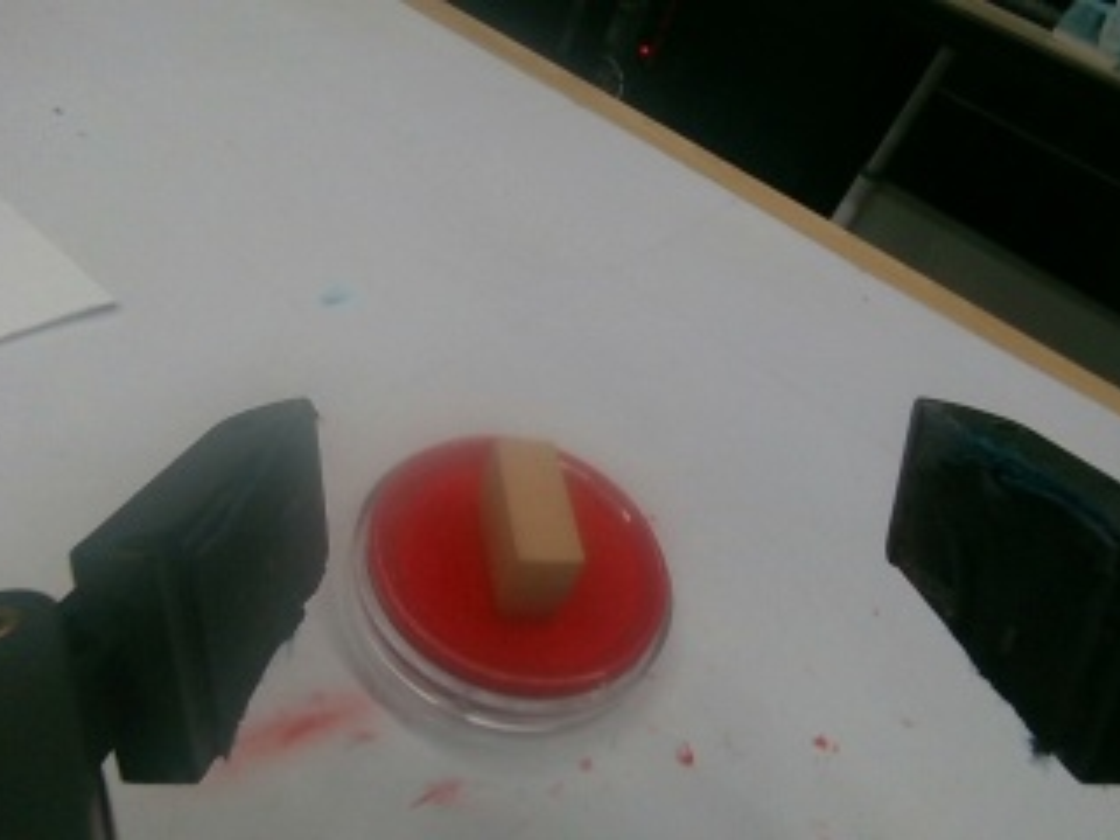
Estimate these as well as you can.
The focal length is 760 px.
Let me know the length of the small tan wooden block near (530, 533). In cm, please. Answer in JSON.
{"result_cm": 4.0}
